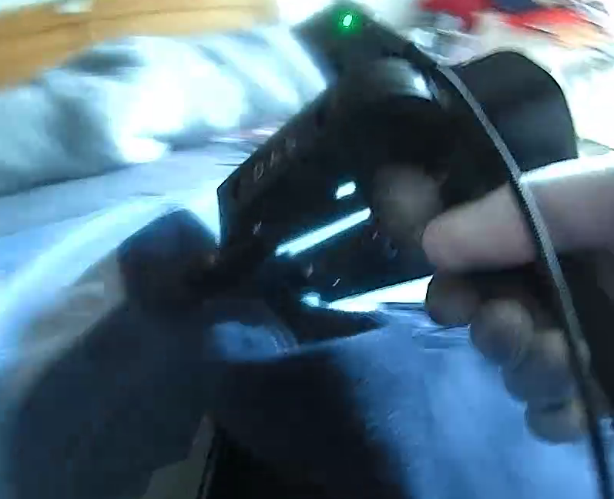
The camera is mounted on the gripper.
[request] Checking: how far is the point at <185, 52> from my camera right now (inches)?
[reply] About 47.2 inches from the camera.
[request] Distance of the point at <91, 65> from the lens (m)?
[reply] The camera is 1.095 meters from the point at <91, 65>.
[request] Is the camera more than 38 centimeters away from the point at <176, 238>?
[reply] no
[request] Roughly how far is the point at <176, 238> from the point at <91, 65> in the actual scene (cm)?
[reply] It's about 113.1 centimeters.
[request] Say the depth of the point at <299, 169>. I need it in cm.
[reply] Maybe 14.7 centimeters.
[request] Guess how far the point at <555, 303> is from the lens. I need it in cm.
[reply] It's 9.6 centimeters away.
